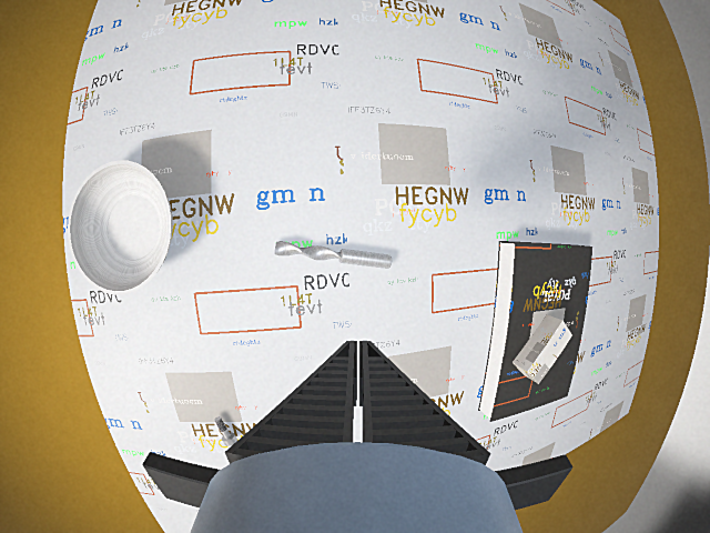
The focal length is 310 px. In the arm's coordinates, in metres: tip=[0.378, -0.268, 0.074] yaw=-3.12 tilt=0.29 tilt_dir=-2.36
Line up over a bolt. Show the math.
Bolt: pixel (227, 435)
Spot straight below the gripper: (325, 291)
Gap right in the picture: about -0.104 m
Gap up in the picture: about -0.143 m
Picture right, in the arm's axes = (cos(yaw), sin(yaw)) = (cos(-3.12), sin(-3.12)) = (-1.000, -0.022)
Picture up, in the arm's axes = (-sin(yaw), cos(yaw)) = (0.022, -1.000)
Move = gap right * picture right + gap up * picture up = -0.104 * (-1.000, -0.022) + (-0.143) * (0.022, -1.000) = (0.101, 0.145) m
New position = tip + move = (0.378, -0.268) + (0.101, 0.145) = (0.479, -0.123) m
Distance to move = sqrt(0.101^2 + 0.145^2) = 0.177 m
Lined up before moving (within 0.02 m)? 0.177 >= 0.02, so no
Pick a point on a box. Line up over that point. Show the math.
Box: pixel (543, 349)
Spot straight below the gripper: (325, 291)
Gap right in the picture: about 0.211 m
Gap up in the picture: about -0.062 m
Picture right, in the arm's axes = (cos(yaw), sin(yaw)) = (cos(-3.12), sin(-3.12)) = (-1.000, -0.022)
Picture up, in the arm's axes = (-sin(yaw), cos(yaw)) = (0.022, -1.000)
Move = gap right * picture right + gap up * picture up = 0.211 * (-1.000, -0.022) + (-0.062) * (0.022, -1.000) = (-0.212, 0.057) m
New position = tip + move = (0.378, -0.268) + (-0.212, 0.057) = (0.166, -0.211) m
Distance to move = sqrt((-0.212)^2 + 0.057^2) = 0.220 m
Lined up before moving (within 0.02 m)? 0.220 >= 0.02, so no
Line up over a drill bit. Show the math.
Drill bit: pixel (341, 255)
Spot straight below the gripper: (325, 291)
Gap right in the picture: about 0.013 m
Gap up in the picture: about 0.032 m
Picture right, in the arm's axes = (cos(yaw), sin(yaw)) = (cos(-3.12), sin(-3.12)) = (-1.000, -0.022)
Picture up, in the arm's axes = (-sin(yaw), cos(yaw)) = (0.022, -1.000)
Move = gap right * picture right + gap up * picture up = 0.013 * (-1.000, -0.022) + 0.032 * (0.022, -1.000) = (-0.012, -0.032) m
New position = tip + move = (0.378, -0.268) + (-0.012, -0.032) = (0.366, -0.300) m
Distance to move = sqrt((-0.012)^2 + (-0.032)^2) = 0.034 m
Lined up before moving (within 0.02 m)? 0.034 >= 0.02, so no
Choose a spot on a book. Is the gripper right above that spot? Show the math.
Book: pixel (520, 313)
Spot straight below the gripper: (325, 291)
Gap right in the picture: about 0.195 m
Gap up in the picture: about -0.028 m
Picture right, in the arm's axes = (cos(yaw), sin(yaw)) = (cos(-3.12), sin(-3.12)) = (-1.000, -0.022)
Picture up, in the arm's axes = (-sin(yaw), cos(yaw)) = (0.022, -1.000)
Move = gap right * picture right + gap up * picture up = 0.195 * (-1.000, -0.022) + (-0.028) * (0.022, -1.000) = (-0.196, 0.024) m
New position = tip + move = (0.378, -0.268) + (-0.196, 0.024) = (0.182, -0.244) m
Distance to move = sqrt((-0.196)^2 + 0.024^2) = 0.197 m
Lined up (within 0.02 m)? 0.197 >= 0.02, so no
